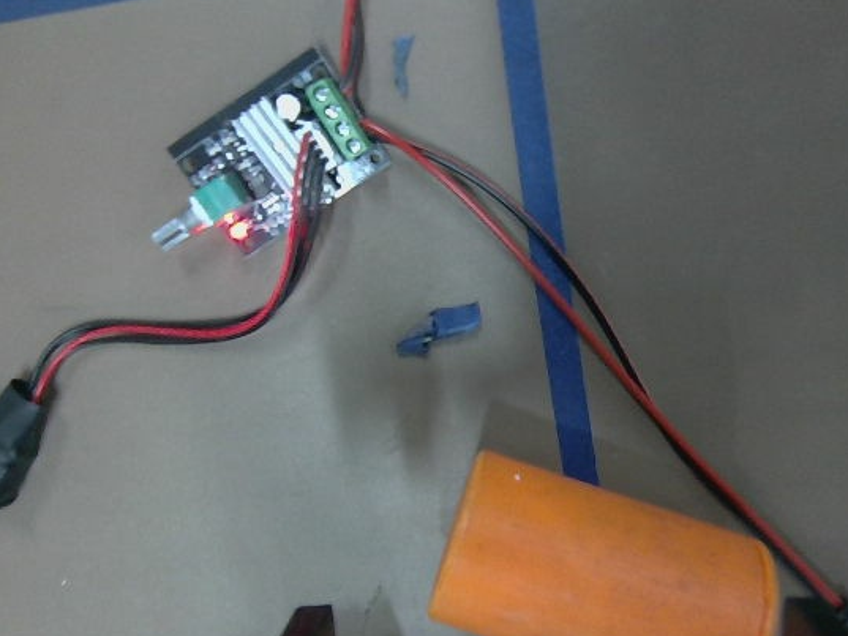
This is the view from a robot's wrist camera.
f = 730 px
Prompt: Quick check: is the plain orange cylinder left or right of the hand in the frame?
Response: right

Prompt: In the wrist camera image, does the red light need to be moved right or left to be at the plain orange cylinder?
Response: right

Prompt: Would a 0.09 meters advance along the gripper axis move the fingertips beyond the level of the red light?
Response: yes

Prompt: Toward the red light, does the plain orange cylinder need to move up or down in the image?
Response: up

